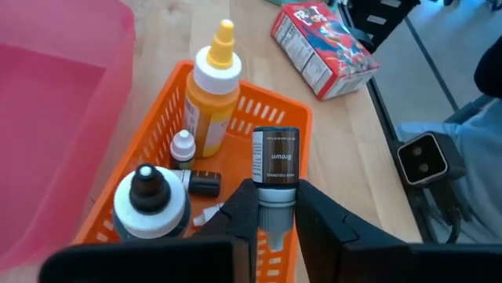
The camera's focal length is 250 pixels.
The true width of the yellow squeeze bottle at pixel (212, 102) is 1.3 inches.
Of the small brown bottle at pixel (276, 157) and the orange basket, the shallower in depth is the small brown bottle.
The distance between the camera and the yellow squeeze bottle at pixel (212, 102) comes out to 6.0 inches.
